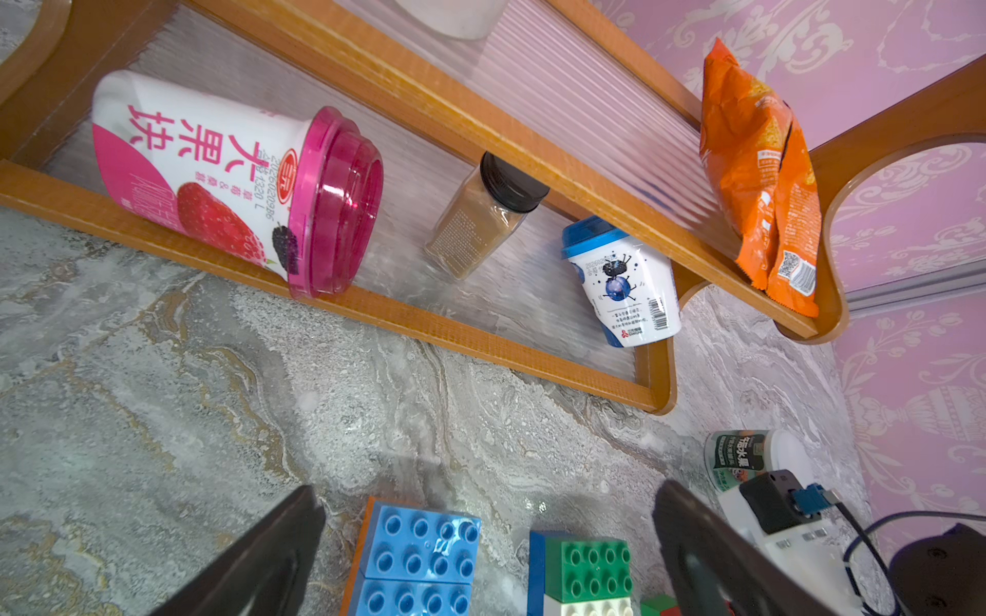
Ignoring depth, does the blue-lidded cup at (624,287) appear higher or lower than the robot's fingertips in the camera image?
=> Higher
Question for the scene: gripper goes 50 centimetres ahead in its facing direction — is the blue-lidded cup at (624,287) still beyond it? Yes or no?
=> No
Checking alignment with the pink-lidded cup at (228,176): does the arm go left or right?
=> left
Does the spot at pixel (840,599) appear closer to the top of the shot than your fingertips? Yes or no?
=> No
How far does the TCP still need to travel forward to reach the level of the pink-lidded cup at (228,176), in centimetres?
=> 10.5
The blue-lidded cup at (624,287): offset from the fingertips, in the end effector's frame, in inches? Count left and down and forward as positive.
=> (-4.6, 1.4, 8.2)
